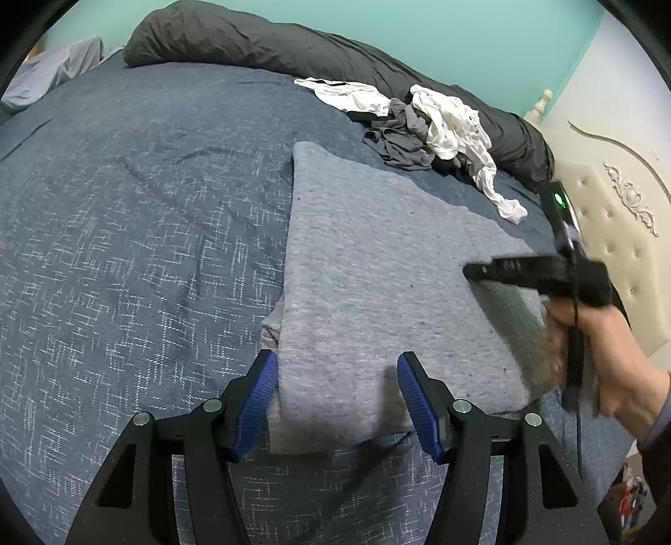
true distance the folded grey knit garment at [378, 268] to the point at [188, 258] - 13.9 centimeters
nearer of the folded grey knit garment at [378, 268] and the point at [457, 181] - the folded grey knit garment at [378, 268]
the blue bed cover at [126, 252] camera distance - 13.7 centimeters
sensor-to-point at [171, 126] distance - 24.8 centimeters
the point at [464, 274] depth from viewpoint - 24.9 centimeters
